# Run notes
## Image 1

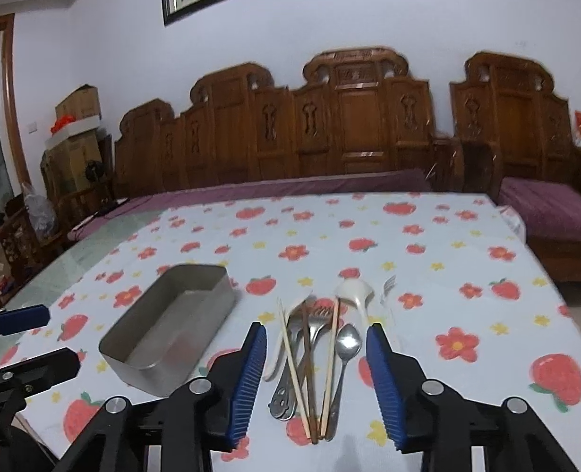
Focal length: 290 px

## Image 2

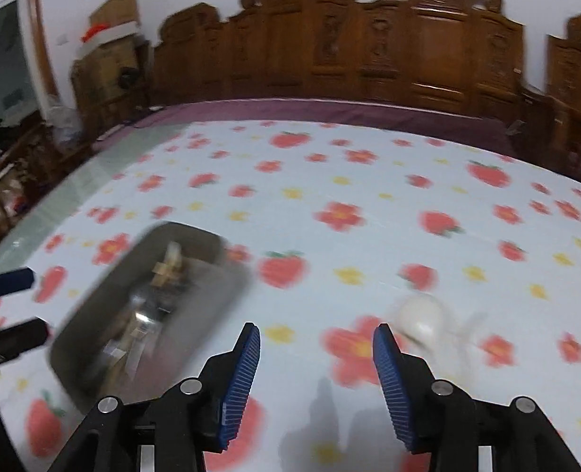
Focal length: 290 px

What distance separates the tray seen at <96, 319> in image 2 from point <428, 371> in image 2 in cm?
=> Around 31.5 cm
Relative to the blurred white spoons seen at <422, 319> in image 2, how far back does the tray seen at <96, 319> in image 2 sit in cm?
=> Around 3.9 cm
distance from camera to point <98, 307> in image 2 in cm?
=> Around 25.7 cm
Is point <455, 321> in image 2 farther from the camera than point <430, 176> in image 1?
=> No
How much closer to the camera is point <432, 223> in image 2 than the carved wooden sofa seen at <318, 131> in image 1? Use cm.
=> 105.1 cm
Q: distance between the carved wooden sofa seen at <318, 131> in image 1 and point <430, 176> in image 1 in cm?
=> Around 58.7 cm
